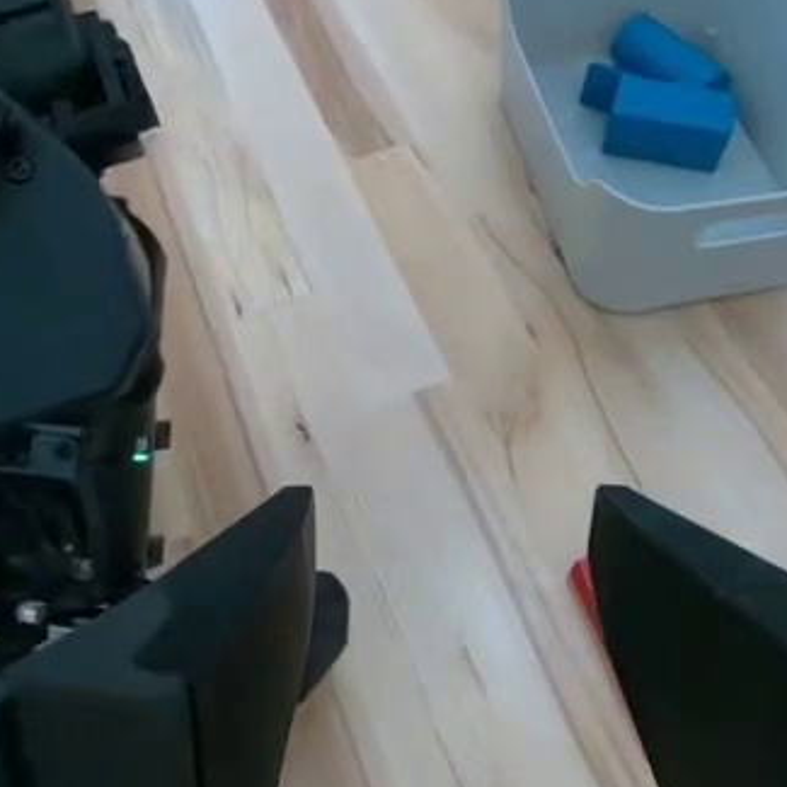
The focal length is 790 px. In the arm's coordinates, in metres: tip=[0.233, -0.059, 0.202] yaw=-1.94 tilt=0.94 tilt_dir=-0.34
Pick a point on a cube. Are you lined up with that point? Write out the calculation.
Cube: pixel (599, 88)
Where the gripper would land, going straight down: (437, 756)
Gap right in the image: about 0.102 m
Gap up in the image: about 0.329 m
Image right, in the arm's axes = (cos(yaw), sin(yaw)) = (cos(-1.94), sin(-1.94)) = (-0.361, -0.933)
Image up, in the arm's axes = (-sin(yaw), cos(yaw)) = (0.933, -0.361)
Move = gap right * image right + gap up * image up = 0.102 * (-0.361, -0.933) + 0.329 * (0.933, -0.361) = (0.270, -0.214) m
Target = tip + move = (0.233, -0.059) + (0.270, -0.214) = (0.503, -0.273) m
Distance to move = sqrt(0.270^2 + (-0.214)^2) = 0.345 m
Lined up (within 0.02 m)? 0.345 >= 0.02, so no
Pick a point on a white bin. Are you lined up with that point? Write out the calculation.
White bin: pixel (674, 236)
Where the gripper would land, going straight down: (437, 756)
Gap right in the image: about 0.104 m
Gap up in the image: about 0.184 m
Image right, in the arm's axes = (cos(yaw), sin(yaw)) = (cos(-1.94), sin(-1.94)) = (-0.361, -0.933)
Image up, in the arm's axes = (-sin(yaw), cos(yaw)) = (0.933, -0.361)
Move = gap right * image right + gap up * image up = 0.104 * (-0.361, -0.933) + 0.184 * (0.933, -0.361) = (0.134, -0.163) m
Target = tip + move = (0.233, -0.059) + (0.134, -0.163) = (0.367, -0.222) m
Distance to move = sqrt(0.134^2 + (-0.163)^2) = 0.211 m
Lined up (within 0.02 m)? 0.211 >= 0.02, so no
